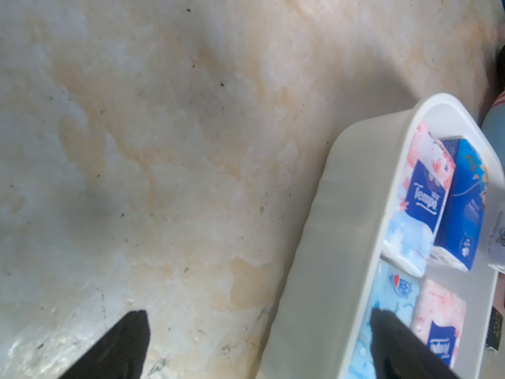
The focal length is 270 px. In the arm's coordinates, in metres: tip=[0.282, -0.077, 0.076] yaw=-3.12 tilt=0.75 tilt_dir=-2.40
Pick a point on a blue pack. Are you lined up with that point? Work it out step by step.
Blue pack: pixel (455, 237)
Spot straight below the gripper: (198, 268)
Offset right in the image ≈ 0.144 m
Offset up in the image ≈ 0.009 m
Image right, in the arm's axes = (cos(yaw), sin(yaw)) = (cos(-3.12), sin(-3.12)) = (-1.000, -0.022)
Image up, in the arm's axes = (-sin(yaw), cos(yaw)) = (0.022, -1.000)
Move = offset right × image right + offset up × image up = 0.144 × (-1.000, -0.022) + 0.009 × (0.022, -1.000) = (-0.144, -0.012) m
New position = tip + move = (0.282, -0.077) + (-0.144, -0.012) = (0.138, -0.089) m
Distance to move = √((-0.144)² + (-0.012)²) = 0.144 m
Lined up (within 0.02 m)? 0.144 ≥ 0.02, so no
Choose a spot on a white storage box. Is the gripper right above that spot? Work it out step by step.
White storage box: pixel (305, 360)
Spot straight below the gripper: (198, 268)
Offset right in the image ≈ 0.040 m
Offset up in the image ≈ -0.040 m
Image right, in the arm's axes = (cos(yaw), sin(yaw)) = (cos(-3.12), sin(-3.12)) = (-1.000, -0.022)
Image up, in the arm's axes = (-sin(yaw), cos(yaw)) = (0.022, -1.000)
Move = offset right × image right + offset up × image up = 0.040 × (-1.000, -0.022) + (-0.040) × (0.022, -1.000) = (-0.041, 0.039) m
New position = tip + move = (0.282, -0.077) + (-0.041, 0.039) = (0.241, -0.038) m
Distance to move = √((-0.041)² + 0.039²) = 0.057 m
Lined up (within 0.02 m)? 0.057 ≥ 0.02, so no
